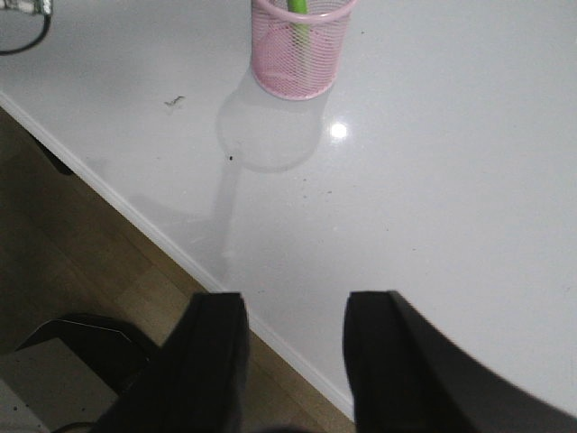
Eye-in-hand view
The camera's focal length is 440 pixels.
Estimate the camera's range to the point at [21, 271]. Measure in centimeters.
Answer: 112.3
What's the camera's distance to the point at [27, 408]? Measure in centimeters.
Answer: 70.6
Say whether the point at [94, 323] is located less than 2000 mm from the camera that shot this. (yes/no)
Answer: Yes.
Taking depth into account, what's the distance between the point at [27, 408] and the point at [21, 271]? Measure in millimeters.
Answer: 513
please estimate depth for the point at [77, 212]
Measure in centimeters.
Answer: 118.9
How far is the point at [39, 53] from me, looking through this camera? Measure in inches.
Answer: 15.8
